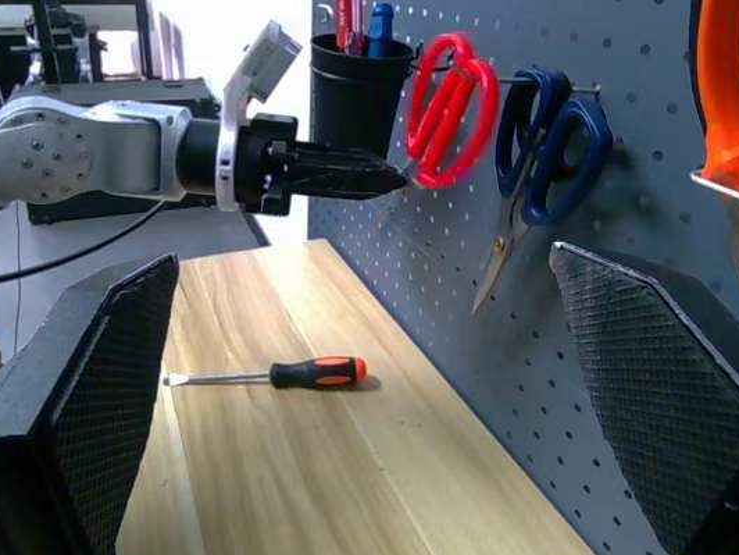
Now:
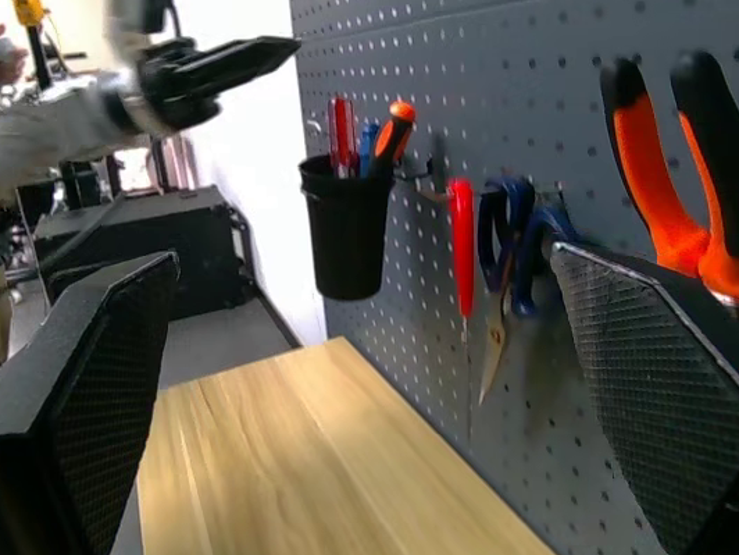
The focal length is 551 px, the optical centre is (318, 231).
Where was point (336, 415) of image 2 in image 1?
[312, 312]
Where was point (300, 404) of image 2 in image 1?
[277, 298]
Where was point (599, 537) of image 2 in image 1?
[563, 445]
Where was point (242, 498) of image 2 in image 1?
[213, 382]
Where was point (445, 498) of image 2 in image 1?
[415, 399]
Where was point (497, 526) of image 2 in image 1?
[464, 428]
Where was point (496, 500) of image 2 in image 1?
[465, 404]
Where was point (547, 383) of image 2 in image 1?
[538, 295]
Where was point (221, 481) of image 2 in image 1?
[193, 365]
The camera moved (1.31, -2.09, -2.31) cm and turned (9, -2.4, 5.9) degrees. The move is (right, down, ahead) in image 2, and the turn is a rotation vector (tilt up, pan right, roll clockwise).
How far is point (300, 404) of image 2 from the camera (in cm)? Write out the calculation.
Match in image 1: (277, 298)
Lens distortion: small
Corrected for the turn = (277, 298) rotated by (-9, 2.4, -5.9) degrees = (311, 391)
Shift in y = 391 - 404 = -13 px
Pixels from centre = 391 - 231 = 160 px
Depth = (focal length * move down - pixels from centre * move ahead) / shift = (551 * (-2.09) - 160 * (-2.31)) / (-13) = (-1151.59 - (-369.6)) / (-13) = -781.99 / (-13) = 60.2 cm
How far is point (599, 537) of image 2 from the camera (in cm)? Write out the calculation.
Match in image 1: (563, 445)
Lens distortion: small
Corrected for the turn = (563, 445) rotated by (-9, 2.4, -5.9) degrees = (639, 527)
Shift in x = 639 - 599 = 40 px
Pixels from centre = 639 - 318 = 321 px
Depth = (focal length * move right - pixels from centre * move ahead) / shift = (551 * 1.31 - 321 * (-2.31)) / 40 = (721.81 - (-741.51)) / 40 = 1463.32 / 40 = 36.6 cm
